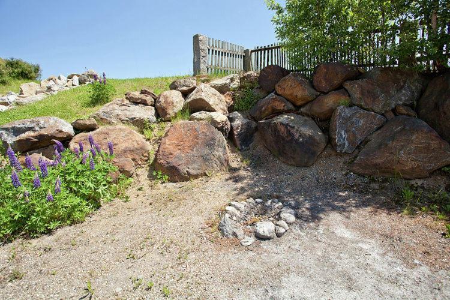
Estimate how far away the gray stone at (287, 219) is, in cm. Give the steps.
Edge pixels: (279, 214), (295, 221)
Physical size ≈ 26.0 cm
Size in the image = √((295 − 279)² + (221 − 214)²) = 17 px
Focal length ≈ 240 px
Depth = focal length × physical size ÷ size in the image = 240 × 26.0 ÷ 17 = 367.1 cm
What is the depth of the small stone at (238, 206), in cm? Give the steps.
Edge pixels: (231, 201), (244, 208)
Physical size ≈ 25.4 cm
Size in the image = √((244 − 231)² + (208 − 201)²) = 15 px
Depth = focal length × physical size ÷ size in the image = 240 × 25.4 ÷ 15 = 406.4 cm
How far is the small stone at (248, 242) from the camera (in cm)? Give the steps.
Edge pixels: (240, 243), (254, 239)
Physical size ≈ 21.0 cm
Size in the image = √((254 − 240)² + (243 − 239)²) = 15 px
Depth = focal length × physical size ÷ size in the image = 240 × 21.0 ÷ 15 = 336.0 cm
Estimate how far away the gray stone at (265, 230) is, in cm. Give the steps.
Edge pixels: (254, 230), (275, 230)
Physical size ≈ 30.2 cm
Size in the image = 275 − 254 = 21 px
Depth = focal length × physical size ÷ size in the image = 240 × 30.2 ÷ 21 = 345.1 cm
